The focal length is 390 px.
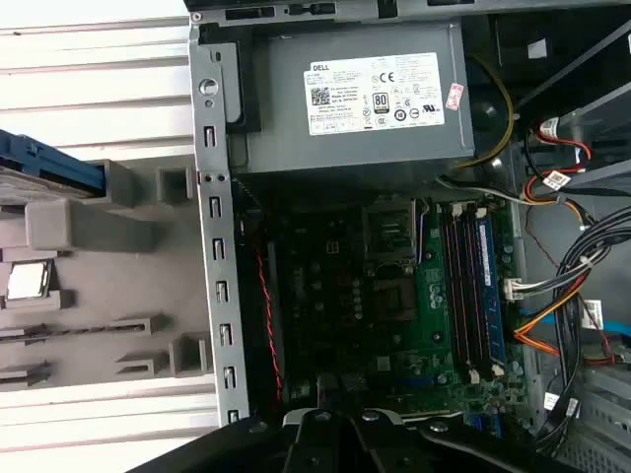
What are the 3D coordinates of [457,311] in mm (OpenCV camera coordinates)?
(130, 64, 352)

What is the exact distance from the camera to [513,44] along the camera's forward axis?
0.229m

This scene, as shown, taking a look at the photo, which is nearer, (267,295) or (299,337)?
(267,295)

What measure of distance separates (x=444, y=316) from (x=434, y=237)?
7.3cm

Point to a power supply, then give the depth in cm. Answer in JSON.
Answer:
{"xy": [355, 99], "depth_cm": 22.1}

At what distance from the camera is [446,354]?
356mm

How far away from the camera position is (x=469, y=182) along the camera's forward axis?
1.190 feet

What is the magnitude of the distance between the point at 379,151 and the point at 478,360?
8.97 inches

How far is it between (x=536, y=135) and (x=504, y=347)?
180mm

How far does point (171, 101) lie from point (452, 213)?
0.939 feet

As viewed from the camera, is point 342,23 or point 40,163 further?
point 40,163

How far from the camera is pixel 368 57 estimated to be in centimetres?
22.2

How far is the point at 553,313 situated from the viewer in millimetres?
320

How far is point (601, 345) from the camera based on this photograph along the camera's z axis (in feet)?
1.035

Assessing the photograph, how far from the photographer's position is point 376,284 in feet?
1.166

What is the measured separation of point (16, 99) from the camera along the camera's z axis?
37.6 centimetres

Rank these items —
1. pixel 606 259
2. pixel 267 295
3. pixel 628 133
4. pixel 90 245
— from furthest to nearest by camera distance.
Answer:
pixel 606 259 → pixel 628 133 → pixel 90 245 → pixel 267 295

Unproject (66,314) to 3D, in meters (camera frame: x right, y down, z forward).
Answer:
(-0.230, 0.069, 0.361)
